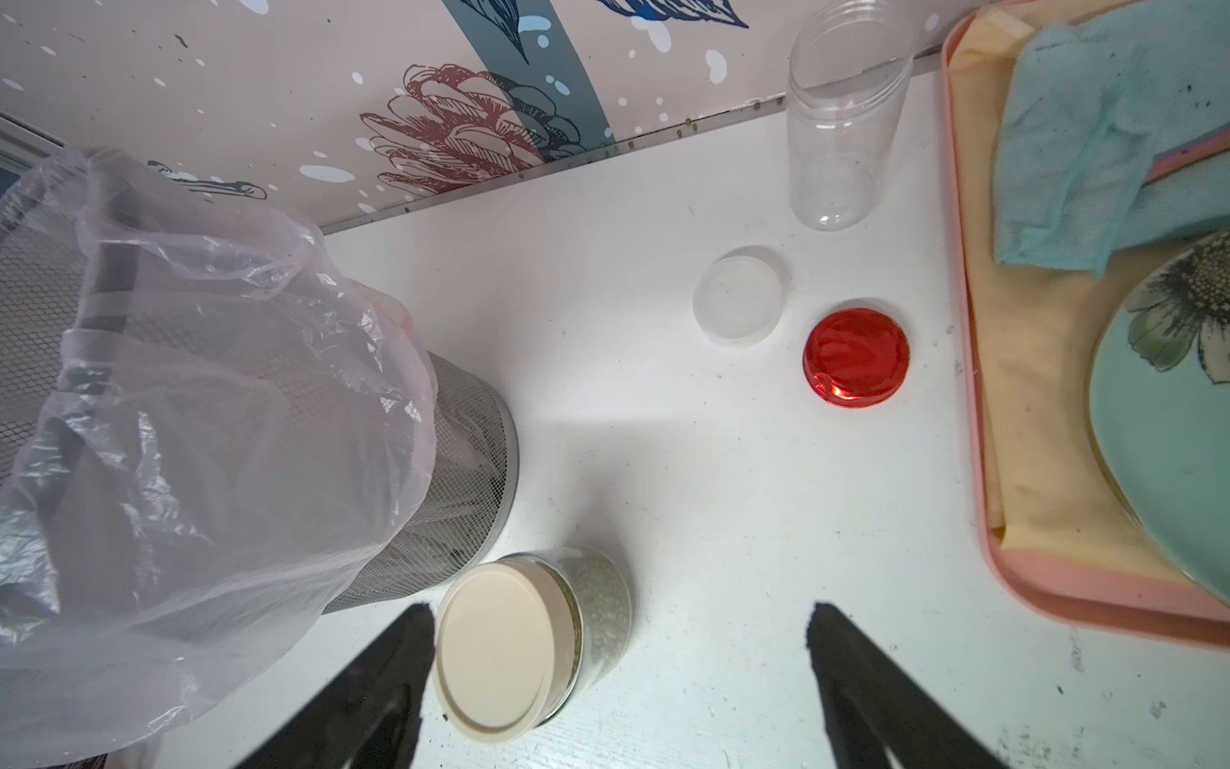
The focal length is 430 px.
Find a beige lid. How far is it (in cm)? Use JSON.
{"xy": [505, 646], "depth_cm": 22.4}
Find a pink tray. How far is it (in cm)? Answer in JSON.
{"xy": [972, 400], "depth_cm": 26.0}
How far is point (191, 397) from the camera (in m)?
0.153
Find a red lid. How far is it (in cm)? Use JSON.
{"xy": [857, 357], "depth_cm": 29.0}
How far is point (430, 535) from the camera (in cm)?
29.8
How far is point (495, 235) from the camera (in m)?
0.466
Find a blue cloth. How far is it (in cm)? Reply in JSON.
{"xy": [1098, 134], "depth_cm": 26.0}
